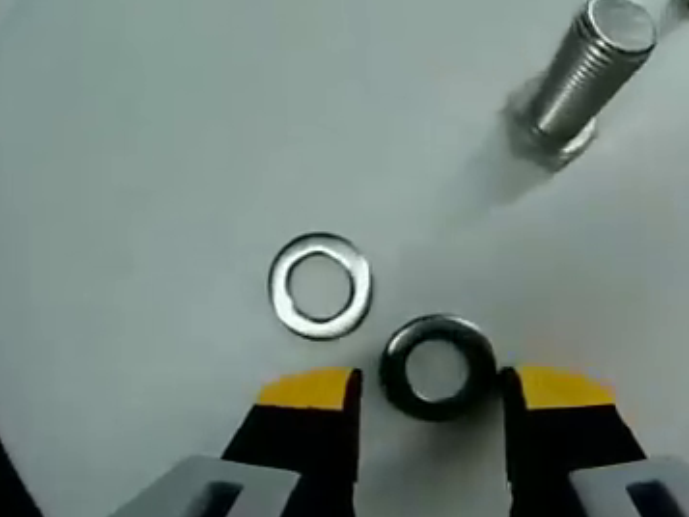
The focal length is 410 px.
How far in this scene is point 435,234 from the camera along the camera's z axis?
132 millimetres

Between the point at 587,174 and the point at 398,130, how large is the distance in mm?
69

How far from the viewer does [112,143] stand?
16.4 cm

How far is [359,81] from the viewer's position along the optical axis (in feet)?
0.459

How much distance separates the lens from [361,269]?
0.447 ft

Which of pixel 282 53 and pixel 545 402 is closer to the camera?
pixel 545 402

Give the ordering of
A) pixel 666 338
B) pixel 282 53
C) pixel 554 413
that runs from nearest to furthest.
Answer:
pixel 554 413, pixel 666 338, pixel 282 53

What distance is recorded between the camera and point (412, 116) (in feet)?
0.444

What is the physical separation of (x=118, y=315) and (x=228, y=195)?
0.246 feet

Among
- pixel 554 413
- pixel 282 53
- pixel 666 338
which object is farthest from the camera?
pixel 282 53

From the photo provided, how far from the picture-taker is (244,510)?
5.8cm

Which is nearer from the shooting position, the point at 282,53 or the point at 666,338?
the point at 666,338

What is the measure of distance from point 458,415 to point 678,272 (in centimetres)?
9.4

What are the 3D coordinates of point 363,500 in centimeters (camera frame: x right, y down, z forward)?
(0.2, 9.1, 13.4)

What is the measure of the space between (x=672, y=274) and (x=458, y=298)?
8.1cm

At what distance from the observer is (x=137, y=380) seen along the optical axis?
0.509 ft

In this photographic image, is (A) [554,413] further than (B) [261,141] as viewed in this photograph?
No

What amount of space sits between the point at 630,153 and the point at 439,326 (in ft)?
0.306

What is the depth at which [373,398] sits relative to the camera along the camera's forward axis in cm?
13.4

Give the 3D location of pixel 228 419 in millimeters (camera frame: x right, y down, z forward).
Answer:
(-46, 62, 145)

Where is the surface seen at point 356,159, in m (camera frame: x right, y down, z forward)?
(0.004, -0.034, 0.139)

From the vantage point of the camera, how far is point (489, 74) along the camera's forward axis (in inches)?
5.12

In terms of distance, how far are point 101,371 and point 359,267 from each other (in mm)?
132
